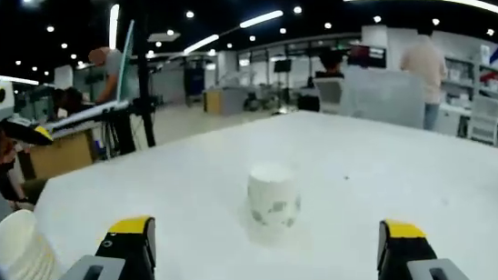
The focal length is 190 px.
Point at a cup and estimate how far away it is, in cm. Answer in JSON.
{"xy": [272, 190], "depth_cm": 17.7}
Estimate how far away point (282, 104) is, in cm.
554.5
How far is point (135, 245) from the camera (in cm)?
6.2
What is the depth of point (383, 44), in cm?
381.2
